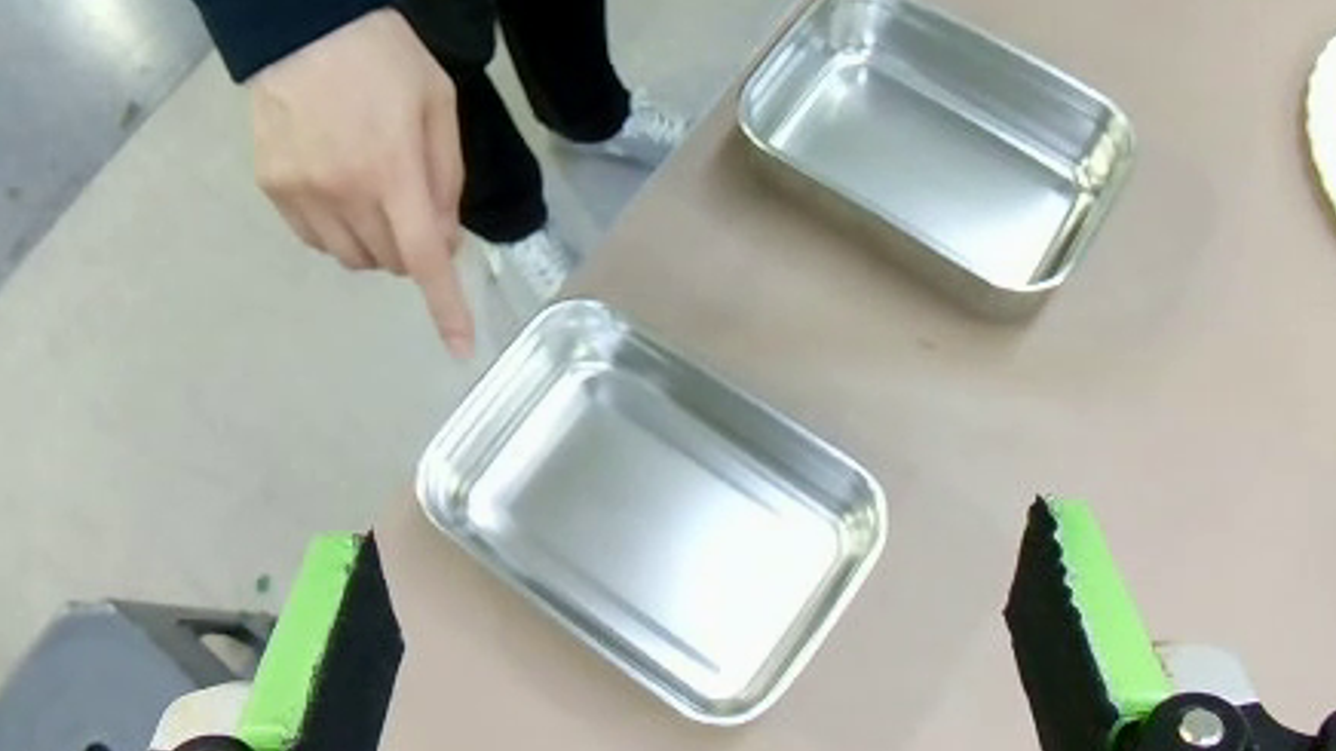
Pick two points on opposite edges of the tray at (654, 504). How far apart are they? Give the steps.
Physical span ≈ 13.1 cm
Edges: (565, 623), (740, 390)
Apparent span = √((740 - 565)² + (623 - 390)²) = 291 px
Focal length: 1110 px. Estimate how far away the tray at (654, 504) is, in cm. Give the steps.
Depth = focal length · physical span / apparent span = 1110 · 13.1 / 291 = 50.0 cm
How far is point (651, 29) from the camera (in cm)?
175.0
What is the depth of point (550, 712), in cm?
47.2
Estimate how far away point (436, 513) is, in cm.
46.7
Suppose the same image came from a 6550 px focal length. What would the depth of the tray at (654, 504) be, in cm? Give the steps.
Depth = focal length · physical span / apparent span = 6550 · 13.1 / 291 = 294.9 cm
